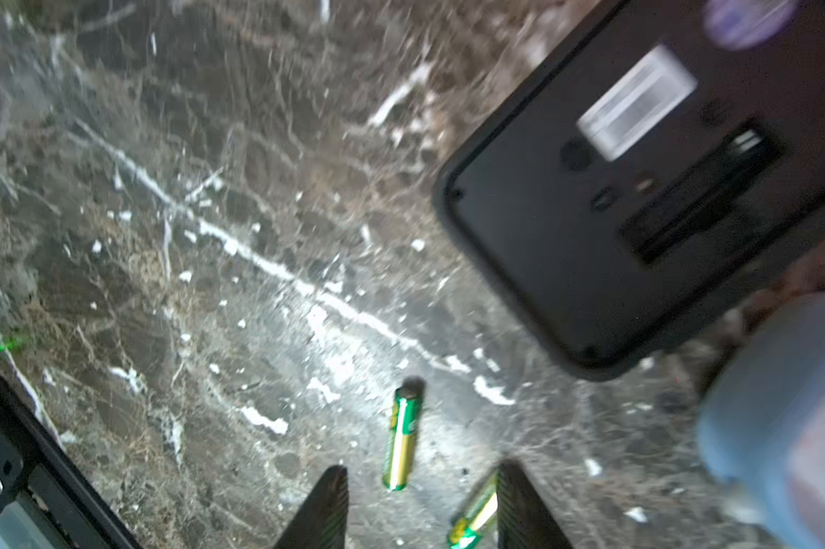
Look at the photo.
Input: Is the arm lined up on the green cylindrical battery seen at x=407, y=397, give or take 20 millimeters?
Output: no
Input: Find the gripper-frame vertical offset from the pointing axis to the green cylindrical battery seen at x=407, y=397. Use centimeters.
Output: 4.7 centimeters down
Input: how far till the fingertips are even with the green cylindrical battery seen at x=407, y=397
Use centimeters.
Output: 7.7 centimeters
